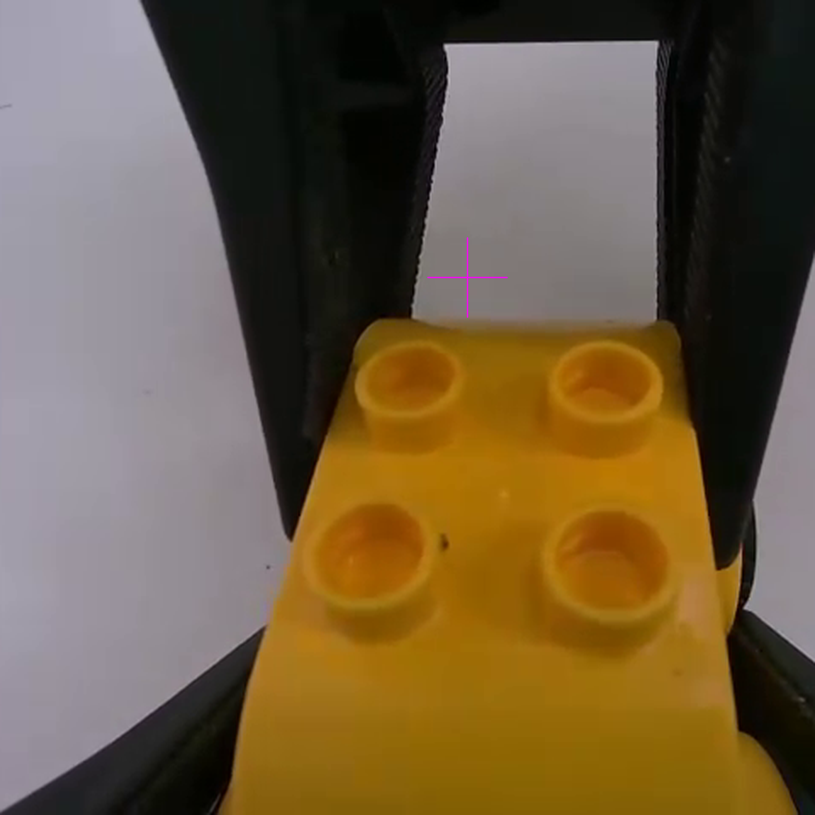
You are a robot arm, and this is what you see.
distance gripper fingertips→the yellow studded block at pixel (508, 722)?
42 millimetres.
